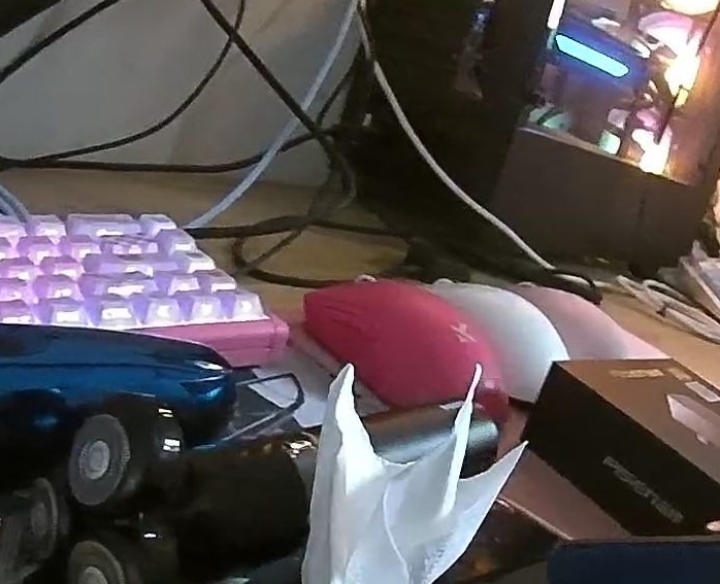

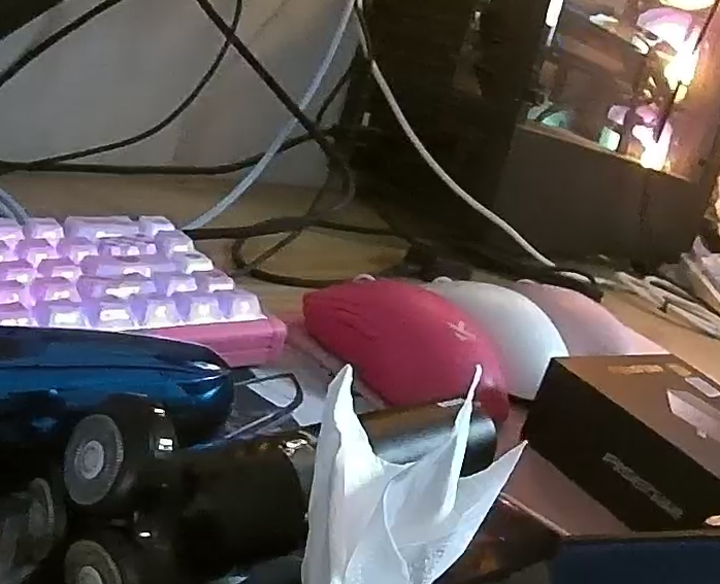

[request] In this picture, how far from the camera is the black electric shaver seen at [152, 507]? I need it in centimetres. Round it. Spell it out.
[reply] Sixteen centimetres
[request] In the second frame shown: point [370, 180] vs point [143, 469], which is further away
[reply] Point [370, 180]
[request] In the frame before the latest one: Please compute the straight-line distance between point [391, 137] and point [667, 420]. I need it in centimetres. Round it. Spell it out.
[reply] Thirty-nine centimetres
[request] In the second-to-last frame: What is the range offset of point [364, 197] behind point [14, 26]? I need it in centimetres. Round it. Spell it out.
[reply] Nineteen centimetres
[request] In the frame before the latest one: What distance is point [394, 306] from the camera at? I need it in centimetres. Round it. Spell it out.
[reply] Thirty-four centimetres
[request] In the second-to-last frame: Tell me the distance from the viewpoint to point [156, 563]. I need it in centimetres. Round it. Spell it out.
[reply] Fifteen centimetres
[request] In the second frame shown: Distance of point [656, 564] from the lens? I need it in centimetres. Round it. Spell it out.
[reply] Nineteen centimetres
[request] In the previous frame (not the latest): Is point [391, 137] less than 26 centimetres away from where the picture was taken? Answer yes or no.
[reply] No
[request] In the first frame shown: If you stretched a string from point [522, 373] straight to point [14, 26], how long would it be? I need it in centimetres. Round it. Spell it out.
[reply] Forty centimetres
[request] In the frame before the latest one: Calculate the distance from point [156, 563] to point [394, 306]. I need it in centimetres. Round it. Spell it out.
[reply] Twenty centimetres
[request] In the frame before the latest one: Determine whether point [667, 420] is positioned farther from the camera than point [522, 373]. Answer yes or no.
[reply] No
